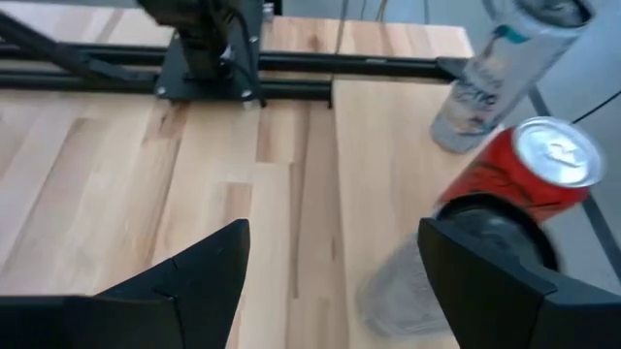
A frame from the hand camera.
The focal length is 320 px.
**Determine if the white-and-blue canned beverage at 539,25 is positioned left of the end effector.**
nope

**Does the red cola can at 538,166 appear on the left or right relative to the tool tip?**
Right, no doubt.

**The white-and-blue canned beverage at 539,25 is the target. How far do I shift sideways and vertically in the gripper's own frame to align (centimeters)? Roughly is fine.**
Shift 15 cm right and 8 cm up.

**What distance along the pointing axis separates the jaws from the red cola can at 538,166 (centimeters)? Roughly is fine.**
The red cola can at 538,166 is 9 cm ahead.

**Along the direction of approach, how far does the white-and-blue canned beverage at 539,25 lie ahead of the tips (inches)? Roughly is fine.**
About 6 in, forward only.

